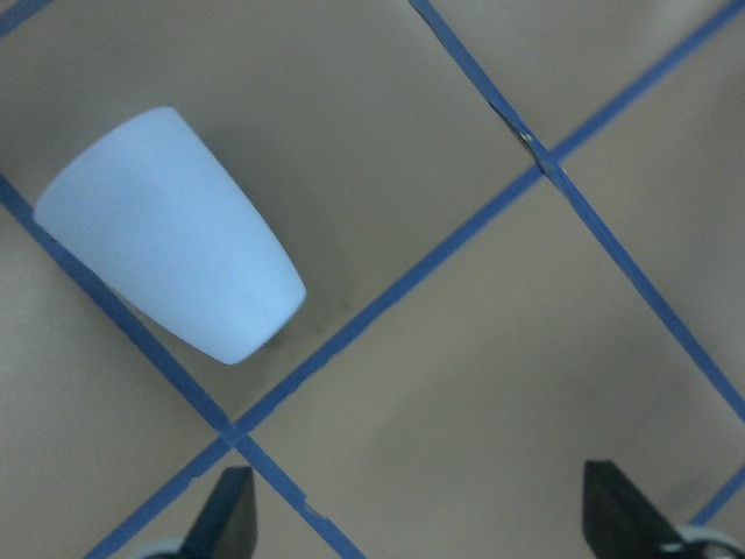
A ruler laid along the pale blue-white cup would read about 11 cm.
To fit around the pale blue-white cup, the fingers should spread 7 cm.
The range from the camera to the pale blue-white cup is 23 cm.
